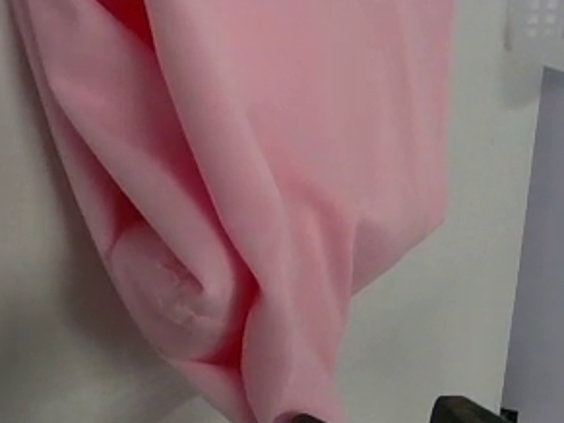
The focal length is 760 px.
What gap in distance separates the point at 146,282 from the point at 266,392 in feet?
0.15

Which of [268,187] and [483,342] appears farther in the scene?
[483,342]

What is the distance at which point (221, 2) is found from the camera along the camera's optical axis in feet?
0.71

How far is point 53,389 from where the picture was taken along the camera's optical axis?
211mm

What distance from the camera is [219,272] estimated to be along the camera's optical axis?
19.5 centimetres

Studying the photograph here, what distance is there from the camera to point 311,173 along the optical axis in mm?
264

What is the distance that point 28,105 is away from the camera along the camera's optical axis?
195 millimetres

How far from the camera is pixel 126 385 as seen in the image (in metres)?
0.24

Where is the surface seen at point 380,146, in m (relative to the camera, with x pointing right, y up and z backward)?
(0.039, 0.025, -0.312)

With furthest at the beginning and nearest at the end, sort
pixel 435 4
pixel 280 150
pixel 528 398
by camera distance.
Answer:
pixel 528 398 > pixel 435 4 > pixel 280 150

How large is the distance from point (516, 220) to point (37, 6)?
67.0 centimetres

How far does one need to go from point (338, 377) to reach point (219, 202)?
24.0cm

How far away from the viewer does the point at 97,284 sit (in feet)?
0.74

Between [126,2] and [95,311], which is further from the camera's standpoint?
[95,311]

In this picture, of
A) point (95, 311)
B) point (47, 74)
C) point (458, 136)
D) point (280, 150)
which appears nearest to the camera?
point (47, 74)

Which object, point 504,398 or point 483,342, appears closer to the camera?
point 483,342

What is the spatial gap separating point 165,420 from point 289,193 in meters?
0.09

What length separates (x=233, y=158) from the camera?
19.0 cm

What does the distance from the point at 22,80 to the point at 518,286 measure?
76.0 centimetres

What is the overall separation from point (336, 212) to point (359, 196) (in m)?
0.02

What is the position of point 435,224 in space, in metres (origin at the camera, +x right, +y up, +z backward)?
(0.076, -0.007, -0.384)

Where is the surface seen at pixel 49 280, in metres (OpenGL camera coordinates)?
(-0.065, -0.019, -0.207)

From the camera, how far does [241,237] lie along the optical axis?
194mm
